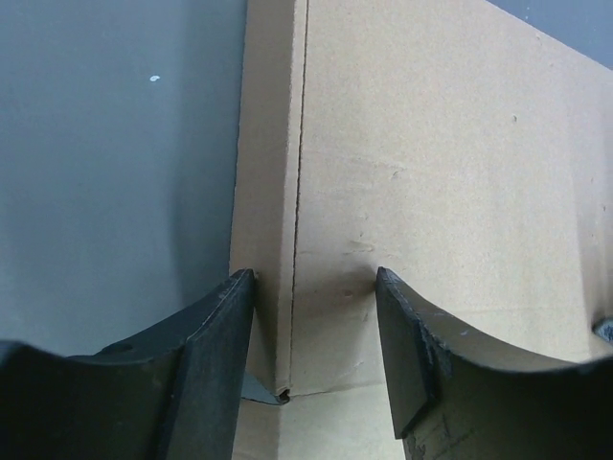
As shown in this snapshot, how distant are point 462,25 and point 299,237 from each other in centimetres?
14.4

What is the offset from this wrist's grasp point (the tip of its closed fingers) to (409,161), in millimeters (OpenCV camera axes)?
(42, -49, 14)

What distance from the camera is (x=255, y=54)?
17.3cm

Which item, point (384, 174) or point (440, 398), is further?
point (384, 174)

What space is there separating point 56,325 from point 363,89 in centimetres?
15.6

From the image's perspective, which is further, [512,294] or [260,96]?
[512,294]

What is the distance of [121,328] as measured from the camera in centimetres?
15.8

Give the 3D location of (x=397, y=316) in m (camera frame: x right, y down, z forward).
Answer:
(0.024, 0.024, 0.105)

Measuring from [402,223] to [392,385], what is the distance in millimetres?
68

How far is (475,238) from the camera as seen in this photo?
18.2 centimetres

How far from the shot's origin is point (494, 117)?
198 mm

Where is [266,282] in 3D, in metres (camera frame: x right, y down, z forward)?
(-0.016, 0.019, 0.137)

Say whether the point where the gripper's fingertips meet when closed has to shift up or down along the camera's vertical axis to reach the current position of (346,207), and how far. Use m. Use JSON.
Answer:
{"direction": "up", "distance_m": 0.028}

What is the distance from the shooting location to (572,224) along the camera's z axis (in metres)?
0.234

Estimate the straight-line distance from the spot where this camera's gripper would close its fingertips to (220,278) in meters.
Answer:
0.053

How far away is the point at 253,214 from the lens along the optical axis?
0.507ft

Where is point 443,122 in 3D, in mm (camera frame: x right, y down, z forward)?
(63, -52, 177)

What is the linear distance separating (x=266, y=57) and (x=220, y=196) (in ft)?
0.217

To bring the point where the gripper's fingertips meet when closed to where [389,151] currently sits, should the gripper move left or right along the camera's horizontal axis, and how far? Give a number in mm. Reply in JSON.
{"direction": "right", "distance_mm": 32}

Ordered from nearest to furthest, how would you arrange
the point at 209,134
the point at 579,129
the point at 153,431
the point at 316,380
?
the point at 153,431
the point at 316,380
the point at 209,134
the point at 579,129

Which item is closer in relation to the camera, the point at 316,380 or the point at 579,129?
the point at 316,380

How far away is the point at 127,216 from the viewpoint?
16.0 centimetres

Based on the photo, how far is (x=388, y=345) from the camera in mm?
120

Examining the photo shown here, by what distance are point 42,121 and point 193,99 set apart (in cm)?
6.1

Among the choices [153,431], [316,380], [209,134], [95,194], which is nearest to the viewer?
[153,431]

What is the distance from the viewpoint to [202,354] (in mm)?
82

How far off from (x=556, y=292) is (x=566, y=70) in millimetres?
144
